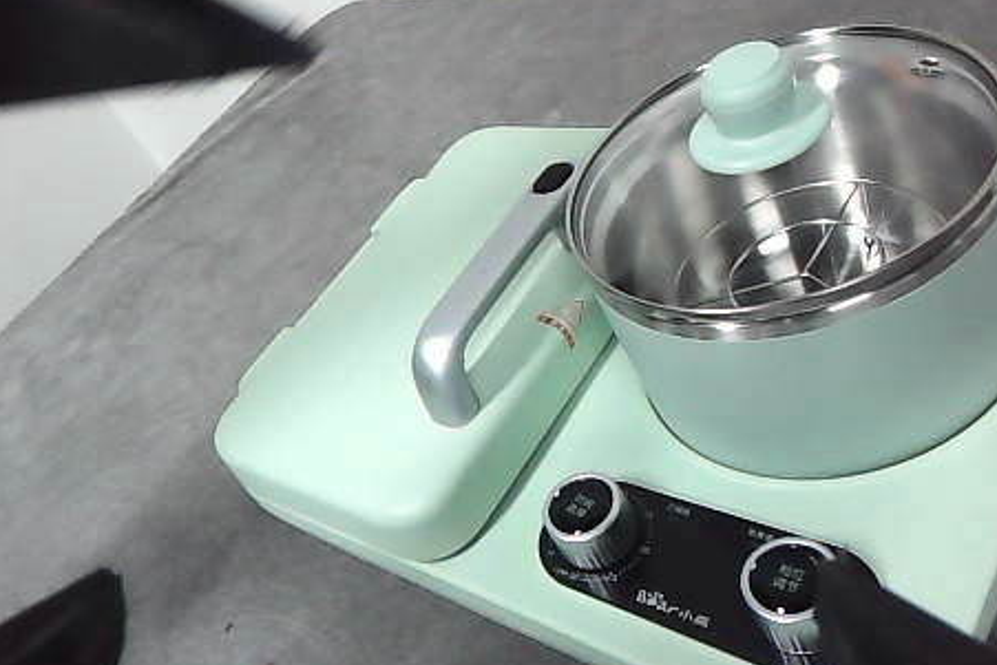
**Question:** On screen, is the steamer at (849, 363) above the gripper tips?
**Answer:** Yes.

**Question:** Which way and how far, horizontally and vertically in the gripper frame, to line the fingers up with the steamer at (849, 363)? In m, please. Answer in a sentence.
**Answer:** To center the steamer at (849, 363) on the tool axis, the gripper moves 0.125 meters to the right and 0.048 meters down.

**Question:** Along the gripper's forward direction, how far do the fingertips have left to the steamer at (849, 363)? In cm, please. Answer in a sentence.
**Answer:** Along where the gripper points, the separation between its tips and the steamer at (849, 363) is 20.1 centimeters.

